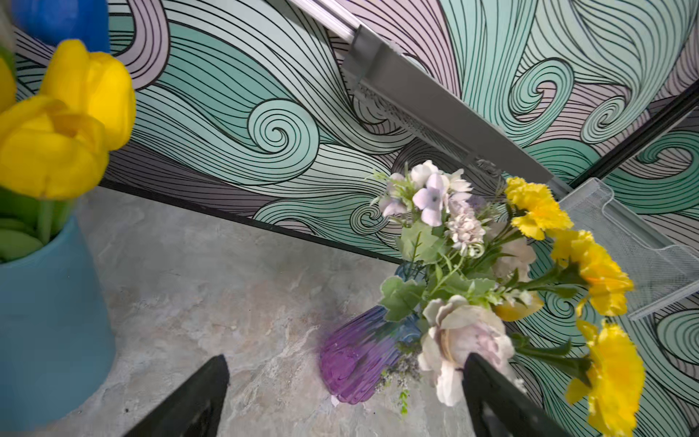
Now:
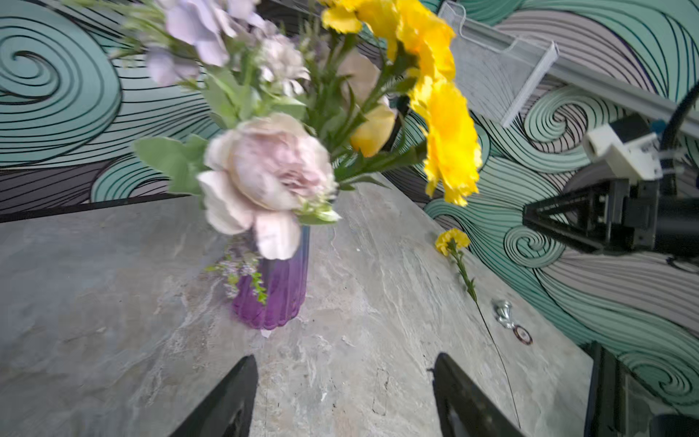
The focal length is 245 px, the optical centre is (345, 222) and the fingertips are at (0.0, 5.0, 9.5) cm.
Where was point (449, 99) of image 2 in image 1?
[622, 350]
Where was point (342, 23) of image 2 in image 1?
[527, 228]
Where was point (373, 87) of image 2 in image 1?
[529, 272]
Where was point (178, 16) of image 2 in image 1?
[422, 192]
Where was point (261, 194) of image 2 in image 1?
[461, 361]
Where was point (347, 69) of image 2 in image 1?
[509, 246]
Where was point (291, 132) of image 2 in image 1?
[496, 330]
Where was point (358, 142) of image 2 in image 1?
[505, 310]
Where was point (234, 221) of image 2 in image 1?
[432, 364]
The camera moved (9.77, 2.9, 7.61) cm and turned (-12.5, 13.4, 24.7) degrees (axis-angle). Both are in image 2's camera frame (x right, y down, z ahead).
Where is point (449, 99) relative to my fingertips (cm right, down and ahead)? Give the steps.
Match in image 1: (622, 350)
Lens distortion: small, but non-square pixels can throw off triangulation
Depth ≈ 14.2 cm
Right of the camera ≈ 6.1 cm
Down from the camera ≈ -6.7 cm
Offset = (right, down, depth) − fingertips = (6.1, -6.7, 14.2) − (0.0, 5.0, 9.5) = (6.1, -11.7, 4.7) cm
Between the fingers? no
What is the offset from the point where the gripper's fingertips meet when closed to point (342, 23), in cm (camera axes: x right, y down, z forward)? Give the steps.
Match in image 1: (527, 228)
Lens distortion: small, but non-square pixels can throw off triangulation
Depth ≈ 18.2 cm
Right of the camera ≈ -0.2 cm
Down from the camera ≈ -13.9 cm
Offset = (right, down, depth) − fingertips = (-0.2, -13.9, 18.2) − (0.0, 5.0, 9.5) = (-0.2, -18.9, 8.7) cm
Between the fingers? no
